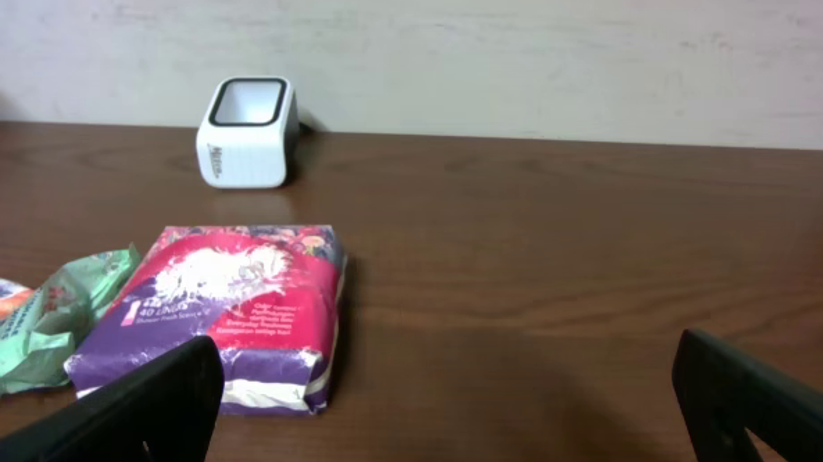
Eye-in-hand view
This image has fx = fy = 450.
If you counted objects on each side of the photo's vertical midline, which side's count, left or right, would leave out the white barcode scanner at [247, 131]?
a) left
b) right
b) right

The gripper is over the white barcode scanner at [247, 131] and must go to the teal packet at [45, 329]. Which way across the image should it move, left or right?
a) left
b) right
a) left

For a time-of-flight sensor at the lens, would the white barcode scanner at [247, 131] or the teal packet at [45, 329] return its echo earlier? Select the white barcode scanner at [247, 131] or the teal packet at [45, 329].
a) the white barcode scanner
b) the teal packet
b) the teal packet

Under the convention that brightness falls off with distance from the lens in a depth image, which object shows up more brightly, the white barcode scanner at [247, 131] or the teal packet at [45, 329]?
a) the teal packet
b) the white barcode scanner
a) the teal packet

